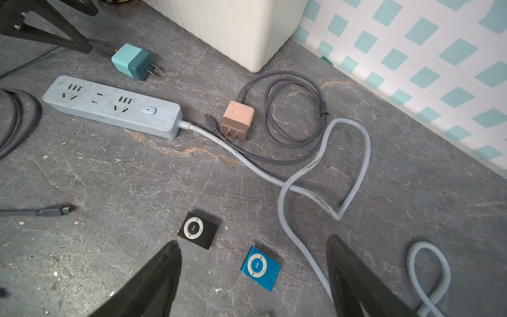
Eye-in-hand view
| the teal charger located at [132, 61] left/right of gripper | Left. |
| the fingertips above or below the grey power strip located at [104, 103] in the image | Below. |
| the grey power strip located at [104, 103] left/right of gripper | Left. |
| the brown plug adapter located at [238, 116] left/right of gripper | Left. |
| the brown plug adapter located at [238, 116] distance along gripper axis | 19.2 cm. |
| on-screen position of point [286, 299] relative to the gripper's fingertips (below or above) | Below. |
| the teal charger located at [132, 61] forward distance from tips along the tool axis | 23.7 cm. |
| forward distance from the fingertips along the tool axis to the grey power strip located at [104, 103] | 17.8 cm. |
